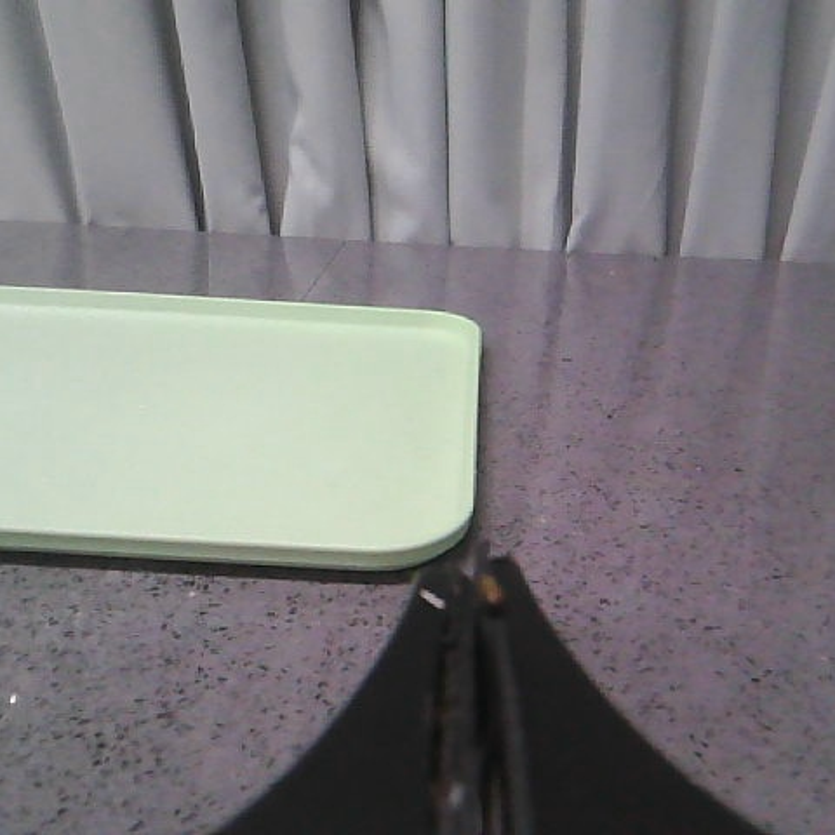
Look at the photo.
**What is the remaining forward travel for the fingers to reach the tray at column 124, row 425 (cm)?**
25.3 cm

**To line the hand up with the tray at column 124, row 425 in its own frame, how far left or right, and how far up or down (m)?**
Left by 0.150 m, down by 0.074 m

